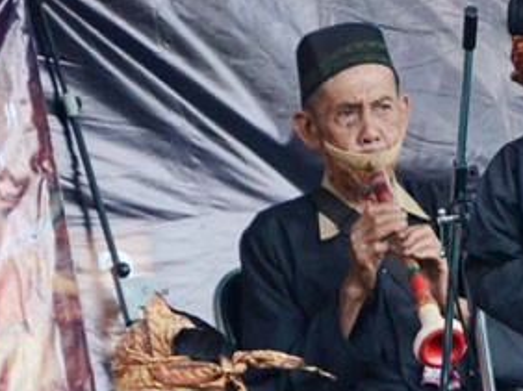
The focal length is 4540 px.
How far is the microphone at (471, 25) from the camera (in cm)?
918.8
